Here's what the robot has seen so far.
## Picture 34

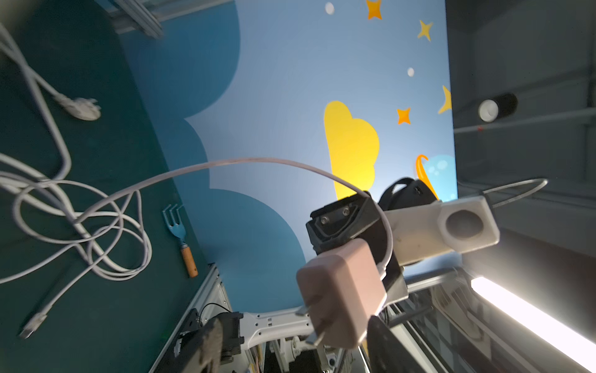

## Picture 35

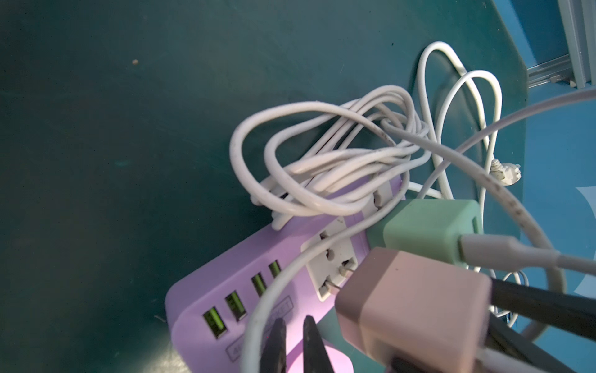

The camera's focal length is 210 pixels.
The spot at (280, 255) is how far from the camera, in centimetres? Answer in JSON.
{"result_cm": 10}
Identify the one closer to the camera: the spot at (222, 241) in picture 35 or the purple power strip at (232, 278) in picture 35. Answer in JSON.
{"result": "purple power strip at (232, 278) in picture 35"}
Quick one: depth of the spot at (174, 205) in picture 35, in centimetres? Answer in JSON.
{"result_cm": 10}
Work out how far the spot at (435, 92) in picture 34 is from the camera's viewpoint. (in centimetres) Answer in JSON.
{"result_cm": 64}
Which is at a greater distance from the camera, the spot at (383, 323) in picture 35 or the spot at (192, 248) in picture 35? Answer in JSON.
{"result": "spot at (192, 248) in picture 35"}
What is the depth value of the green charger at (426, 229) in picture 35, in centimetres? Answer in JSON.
{"result_cm": 11}
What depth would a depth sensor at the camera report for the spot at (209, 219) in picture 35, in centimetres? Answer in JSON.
{"result_cm": 11}
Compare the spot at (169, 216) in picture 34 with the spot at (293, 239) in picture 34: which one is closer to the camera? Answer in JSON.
{"result": "spot at (169, 216) in picture 34"}
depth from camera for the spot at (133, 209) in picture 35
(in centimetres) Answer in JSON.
{"result_cm": 9}
